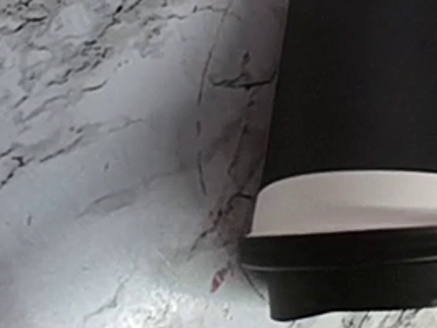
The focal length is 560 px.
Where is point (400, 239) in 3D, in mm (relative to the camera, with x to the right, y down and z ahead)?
(41, 18, 122)

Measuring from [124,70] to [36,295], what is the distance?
0.236 feet

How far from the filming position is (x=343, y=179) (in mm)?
134

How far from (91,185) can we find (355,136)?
0.249 feet

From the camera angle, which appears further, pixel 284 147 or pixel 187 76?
pixel 187 76

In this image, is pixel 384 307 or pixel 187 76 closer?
pixel 384 307

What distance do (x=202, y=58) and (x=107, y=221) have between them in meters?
0.063

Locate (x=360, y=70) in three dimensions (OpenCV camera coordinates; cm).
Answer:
(3.8, -2.5, 14.3)

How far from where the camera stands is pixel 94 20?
0.162 m

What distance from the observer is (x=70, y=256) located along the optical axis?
0.508 feet

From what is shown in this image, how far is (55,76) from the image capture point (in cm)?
15.4

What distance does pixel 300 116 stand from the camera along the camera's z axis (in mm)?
151

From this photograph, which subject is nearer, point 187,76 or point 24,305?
point 24,305

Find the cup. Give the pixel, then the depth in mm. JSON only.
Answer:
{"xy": [384, 109], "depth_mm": 136}

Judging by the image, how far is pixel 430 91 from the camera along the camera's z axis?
13.7cm

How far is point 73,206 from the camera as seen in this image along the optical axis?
0.512 ft

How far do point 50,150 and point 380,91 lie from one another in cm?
9.2

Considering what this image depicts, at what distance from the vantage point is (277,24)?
20.4 cm
